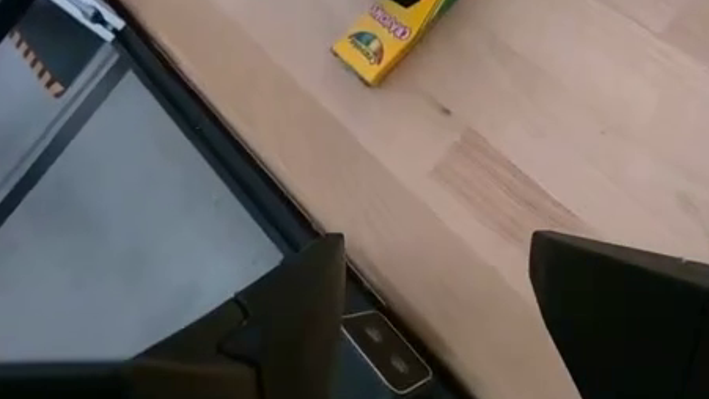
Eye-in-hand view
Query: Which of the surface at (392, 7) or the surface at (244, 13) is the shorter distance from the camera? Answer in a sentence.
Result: The surface at (392, 7) is closer.
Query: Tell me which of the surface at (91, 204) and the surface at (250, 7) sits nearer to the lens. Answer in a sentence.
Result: Pretty sure it's the surface at (250, 7).
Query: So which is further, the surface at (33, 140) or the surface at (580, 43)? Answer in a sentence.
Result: The surface at (33, 140) is deeper.
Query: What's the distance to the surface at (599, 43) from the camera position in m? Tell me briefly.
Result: Roughly 0.246 metres from the viewpoint.
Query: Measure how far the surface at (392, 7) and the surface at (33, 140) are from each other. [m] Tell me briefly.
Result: Roughly 1.822 metres.
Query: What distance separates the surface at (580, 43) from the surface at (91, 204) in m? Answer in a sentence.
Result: It's about 1.618 metres.
